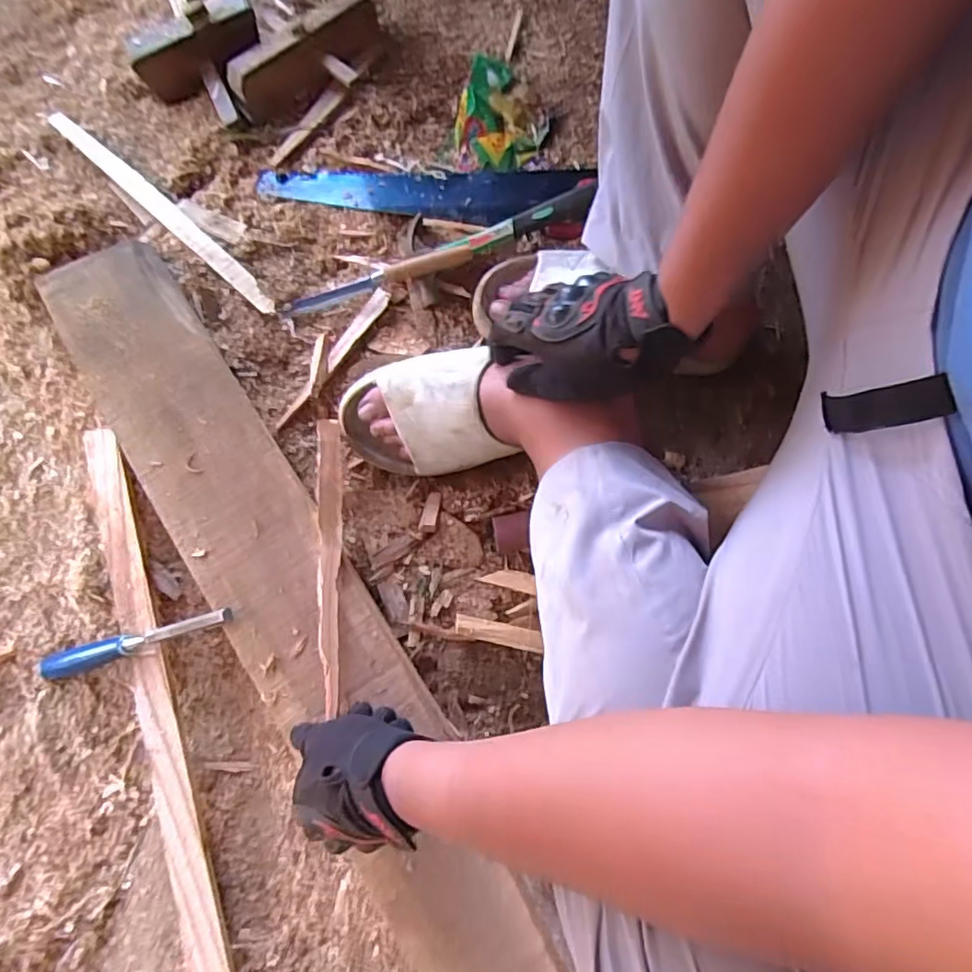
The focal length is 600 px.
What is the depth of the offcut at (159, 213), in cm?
66.8
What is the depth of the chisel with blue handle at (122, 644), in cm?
56.9
